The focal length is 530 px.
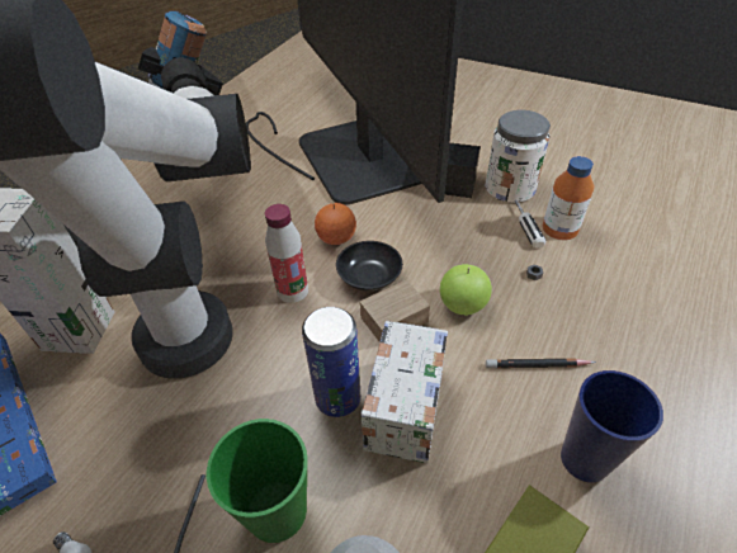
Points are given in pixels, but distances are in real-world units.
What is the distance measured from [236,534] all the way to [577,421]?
33.7 cm

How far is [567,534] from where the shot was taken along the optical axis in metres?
0.462

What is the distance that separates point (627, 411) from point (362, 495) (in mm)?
267

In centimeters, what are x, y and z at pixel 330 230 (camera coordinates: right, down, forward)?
(-5.3, -6.5, 73.9)

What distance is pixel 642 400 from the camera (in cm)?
48.2

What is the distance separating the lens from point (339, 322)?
50.6 centimetres

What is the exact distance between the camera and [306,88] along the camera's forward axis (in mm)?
1110

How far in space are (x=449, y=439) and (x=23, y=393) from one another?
1.613 feet

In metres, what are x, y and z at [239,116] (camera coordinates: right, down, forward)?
(-0.144, -0.179, 0.587)

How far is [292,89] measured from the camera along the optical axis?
1108mm

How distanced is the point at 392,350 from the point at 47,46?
1.279ft

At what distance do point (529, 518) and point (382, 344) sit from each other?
8.31 inches

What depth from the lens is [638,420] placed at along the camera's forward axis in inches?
19.32

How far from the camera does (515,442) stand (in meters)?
0.561

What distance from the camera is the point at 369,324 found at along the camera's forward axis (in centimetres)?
65.9

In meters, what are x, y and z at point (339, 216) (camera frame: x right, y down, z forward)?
(-0.041, -0.085, 0.740)

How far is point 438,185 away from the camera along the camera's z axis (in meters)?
0.651
